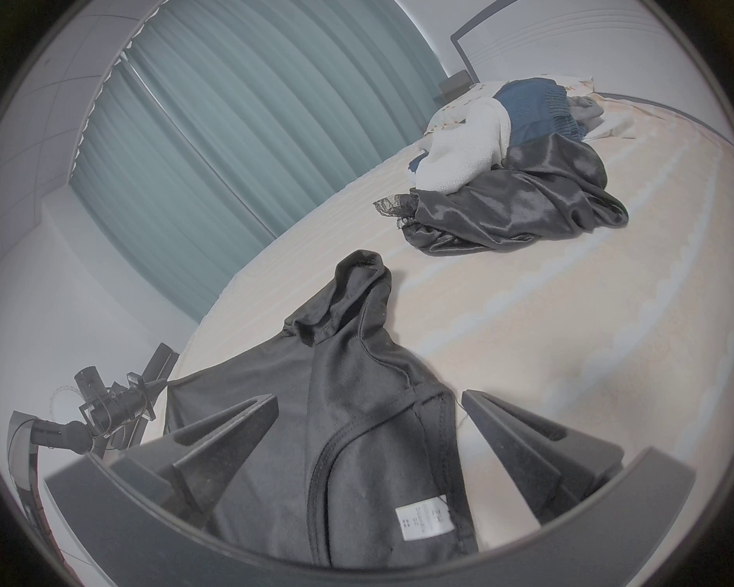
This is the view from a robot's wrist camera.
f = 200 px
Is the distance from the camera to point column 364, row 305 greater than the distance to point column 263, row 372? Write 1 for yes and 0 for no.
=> 0
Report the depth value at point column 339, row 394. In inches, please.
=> ~5.9 inches
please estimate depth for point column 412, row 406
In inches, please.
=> ~4.6 inches
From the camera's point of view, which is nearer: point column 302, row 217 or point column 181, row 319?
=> Point column 302, row 217
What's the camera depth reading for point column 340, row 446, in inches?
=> ~4.8 inches
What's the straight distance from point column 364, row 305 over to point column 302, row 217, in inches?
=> ~58.4 inches
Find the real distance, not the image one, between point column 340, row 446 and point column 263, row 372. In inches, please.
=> ~6.1 inches
